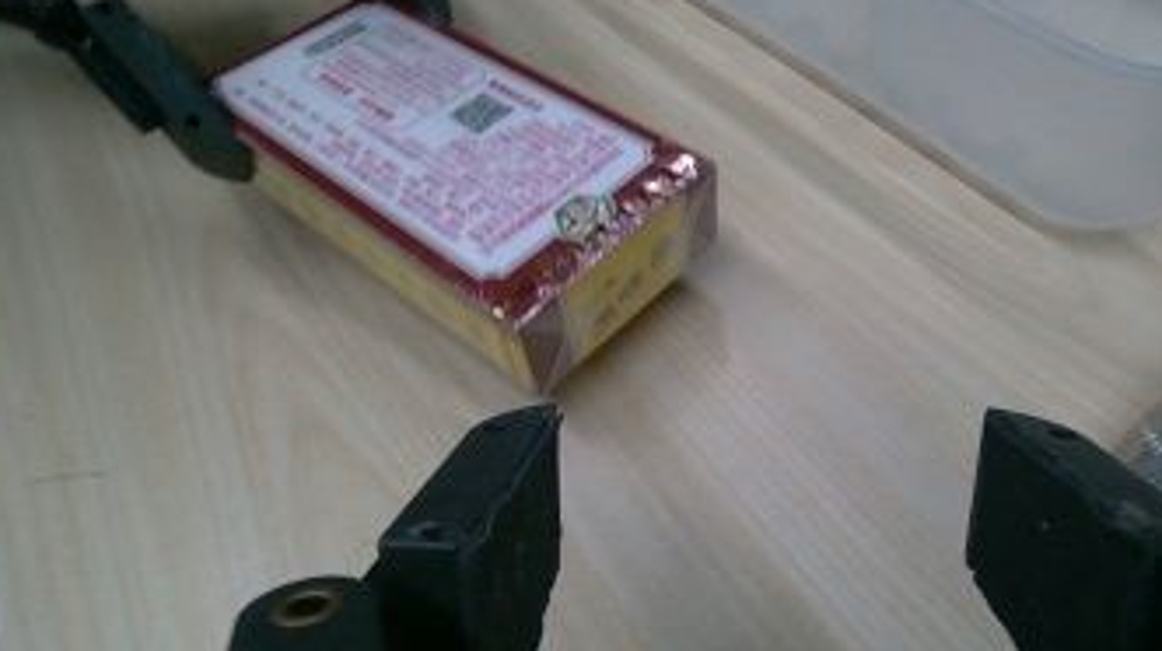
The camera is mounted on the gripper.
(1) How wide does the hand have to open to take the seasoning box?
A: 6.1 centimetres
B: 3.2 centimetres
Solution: A: 6.1 centimetres
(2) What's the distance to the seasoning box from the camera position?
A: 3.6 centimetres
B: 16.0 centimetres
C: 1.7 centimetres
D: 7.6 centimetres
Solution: B: 16.0 centimetres
